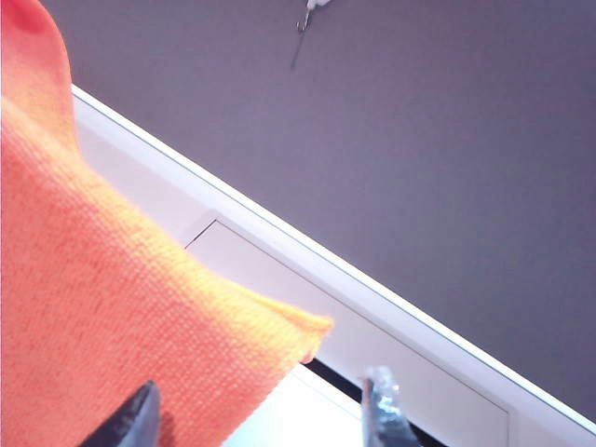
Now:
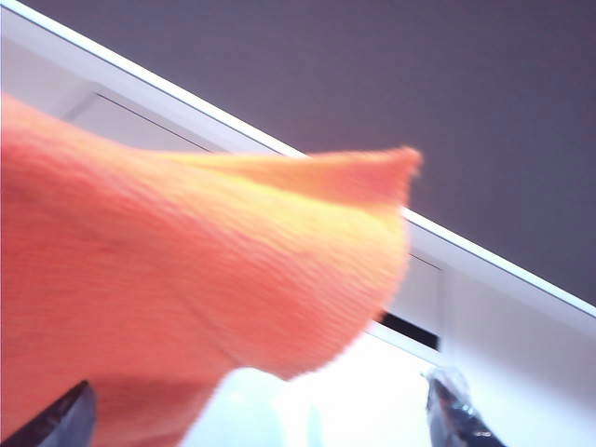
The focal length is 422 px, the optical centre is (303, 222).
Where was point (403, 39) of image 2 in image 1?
[479, 206]
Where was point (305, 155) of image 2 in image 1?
[381, 285]
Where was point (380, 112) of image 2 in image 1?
[454, 259]
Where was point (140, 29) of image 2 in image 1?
[259, 175]
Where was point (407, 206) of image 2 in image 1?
[474, 343]
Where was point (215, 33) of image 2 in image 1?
[319, 185]
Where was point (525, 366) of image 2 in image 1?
out of view
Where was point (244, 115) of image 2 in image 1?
[332, 246]
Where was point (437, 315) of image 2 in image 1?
out of view
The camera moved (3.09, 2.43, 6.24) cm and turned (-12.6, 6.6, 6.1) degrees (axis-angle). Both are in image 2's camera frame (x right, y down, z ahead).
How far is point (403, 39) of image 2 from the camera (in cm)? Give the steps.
Same point in image 1: (479, 206)
Lens distortion: small
With the camera's turn undone = (479, 206) rotated by (12.6, -6.6, -6.1) degrees = (422, 97)
Parallax in y = 97 − 39 = 58 px
Pixels from centre = 97 − 222 = -125 px
Depth = (focal length × move down − pixels from centre × move ahead) / parallax = (422 × 2.43 − (-125) × 6.24) / 58 = (1025.46 − (-780)) / 58 = 1805.46 / 58 = 31.1 cm
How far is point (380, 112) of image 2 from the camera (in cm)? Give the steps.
Same point in image 1: (454, 259)
Lens distortion: small
With the camera's turn undone = (454, 259) rotated by (12.6, -6.6, -6.1) degrees = (400, 153)
Parallax in y = 153 − 112 = 41 px
Pixels from centre = 153 − 222 = -69 px
Depth = (focal length × move down − pixels from centre × move ahead) / parallax = (422 × 2.43 − (-69) × 6.24) / 41 = (1025.46 − (-430.56)) / 41 = 1456.02 / 41 = 35.5 cm
